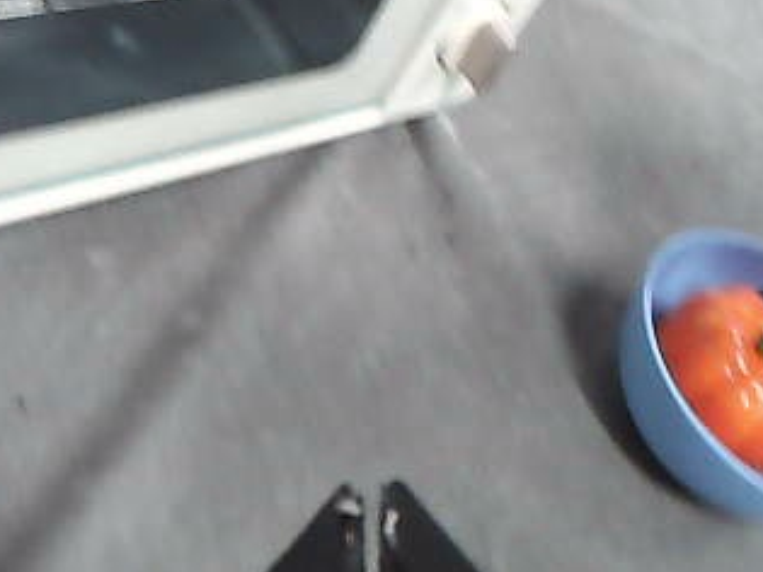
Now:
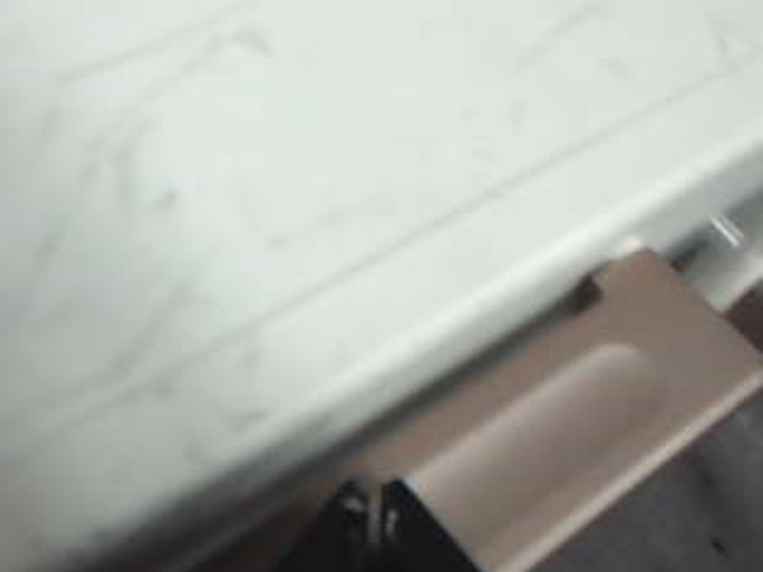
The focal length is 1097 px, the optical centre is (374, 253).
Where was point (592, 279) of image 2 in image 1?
out of view
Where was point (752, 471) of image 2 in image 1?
[478, 204]
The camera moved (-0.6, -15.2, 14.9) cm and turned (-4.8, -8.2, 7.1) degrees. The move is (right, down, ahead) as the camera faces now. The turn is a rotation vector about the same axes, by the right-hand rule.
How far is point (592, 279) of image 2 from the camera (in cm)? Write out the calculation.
Same point in image 1: out of view, so can't triangulate
Depth ≈ 15.2 cm
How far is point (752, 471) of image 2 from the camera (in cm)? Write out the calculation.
Same point in image 1: (478, 204)
Lens distortion: small
Without the rotation = (478, 204) rotated by (4.8, 8.2, -7.1) degrees = (628, 86)
Parallax in y = 86 - 471 = -385 px
Pixels from centre = 86 - 253 = -167 px
Depth = (focal length * move down - pixels from centre * move ahead) / parallax = (1097 * (-15.2) - (-167) * 14.9) / (-385) = (-16674.4 - (-2488.3)) / (-385) = -14186.1 / (-385) = 36.8 cm
